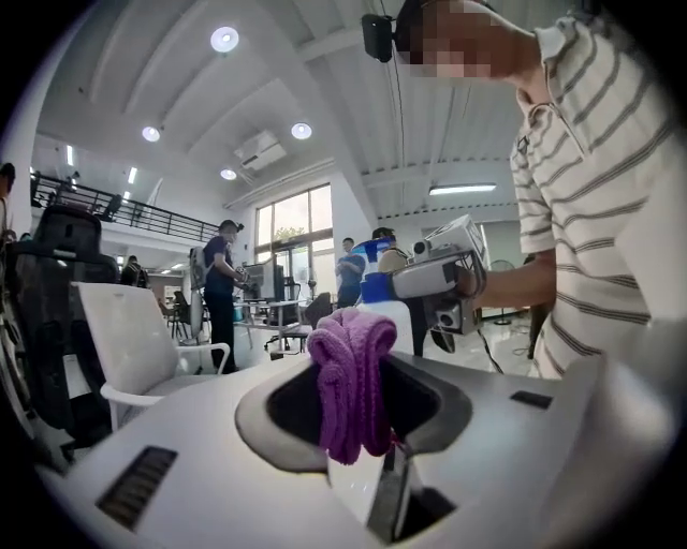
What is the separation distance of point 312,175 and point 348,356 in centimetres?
578.7

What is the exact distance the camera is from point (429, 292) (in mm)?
133

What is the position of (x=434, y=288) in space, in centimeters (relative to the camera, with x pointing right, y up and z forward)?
(7.9, -1.4, 13.4)

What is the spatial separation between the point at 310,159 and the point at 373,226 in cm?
301.6

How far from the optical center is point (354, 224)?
14.404 ft

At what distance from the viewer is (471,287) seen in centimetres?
16.9

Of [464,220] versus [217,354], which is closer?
[464,220]

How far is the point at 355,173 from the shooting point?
6.562 feet

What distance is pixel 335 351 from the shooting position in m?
0.08

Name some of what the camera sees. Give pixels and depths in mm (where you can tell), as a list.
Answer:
- dispenser (382, 306)
- cloth (352, 380): 75 mm

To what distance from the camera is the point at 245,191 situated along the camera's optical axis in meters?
5.30

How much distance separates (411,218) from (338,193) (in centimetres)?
227.0

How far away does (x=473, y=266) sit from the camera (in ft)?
0.54

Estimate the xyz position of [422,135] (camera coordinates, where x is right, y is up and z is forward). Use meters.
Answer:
(0.946, 1.705, 1.531)

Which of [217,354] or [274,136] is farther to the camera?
[274,136]

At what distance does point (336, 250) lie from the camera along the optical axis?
4560 millimetres

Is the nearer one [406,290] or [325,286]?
[406,290]

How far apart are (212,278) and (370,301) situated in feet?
5.53
